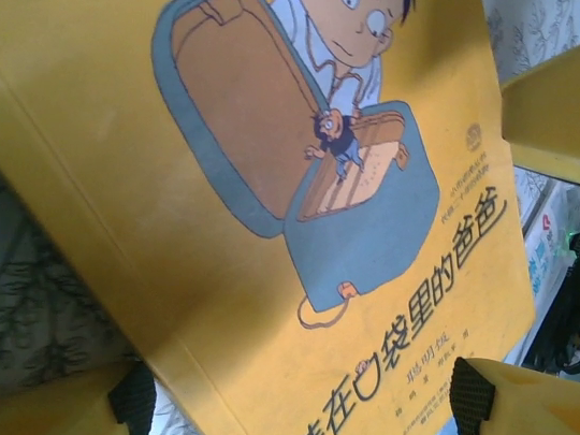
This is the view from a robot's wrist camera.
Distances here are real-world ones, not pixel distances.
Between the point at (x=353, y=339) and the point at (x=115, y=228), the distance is 7.9cm.
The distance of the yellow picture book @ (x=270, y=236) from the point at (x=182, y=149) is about 3.0cm.
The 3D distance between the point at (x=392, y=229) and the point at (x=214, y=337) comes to 6.3cm.
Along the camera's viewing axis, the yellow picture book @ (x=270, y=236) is 9.9cm out.
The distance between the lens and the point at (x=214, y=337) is 9.4cm.
